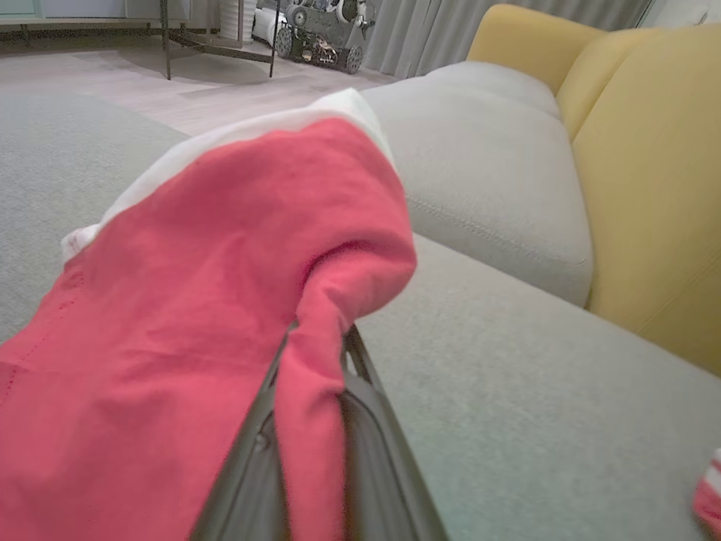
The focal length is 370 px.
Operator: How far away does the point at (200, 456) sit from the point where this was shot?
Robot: Its depth is about 8 cm.
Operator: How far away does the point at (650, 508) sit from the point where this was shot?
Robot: Its depth is about 18 cm.
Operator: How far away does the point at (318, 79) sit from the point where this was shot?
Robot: Its depth is about 266 cm.
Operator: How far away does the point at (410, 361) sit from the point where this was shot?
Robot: Its depth is about 21 cm.
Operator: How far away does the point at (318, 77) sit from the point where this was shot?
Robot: Its depth is about 269 cm.
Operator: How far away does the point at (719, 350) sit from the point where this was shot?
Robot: Its depth is about 41 cm.
